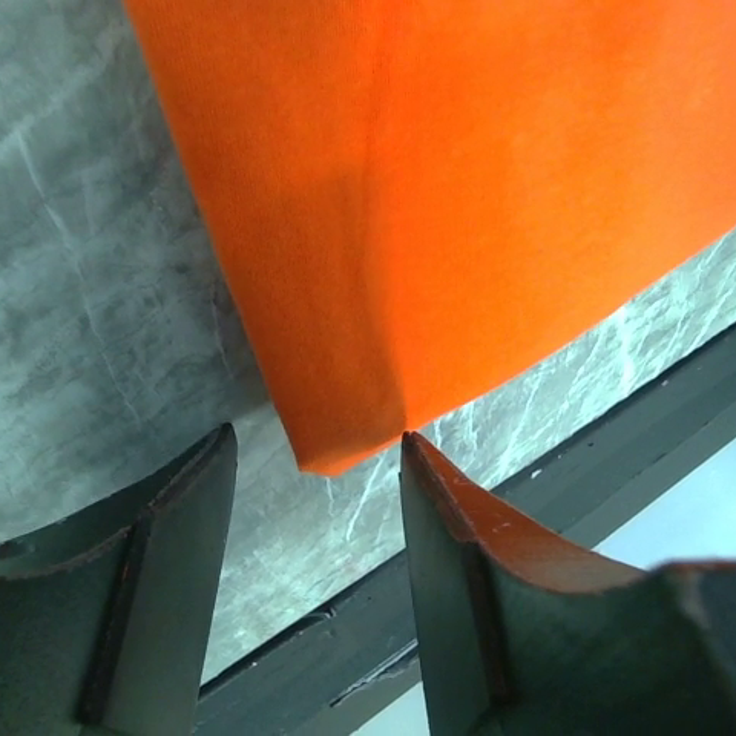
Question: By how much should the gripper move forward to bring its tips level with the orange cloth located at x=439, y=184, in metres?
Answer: Approximately 0.037 metres

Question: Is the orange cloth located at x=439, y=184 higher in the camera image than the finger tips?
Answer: Yes

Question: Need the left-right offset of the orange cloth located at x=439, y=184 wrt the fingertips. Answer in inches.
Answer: 1.1 inches to the right

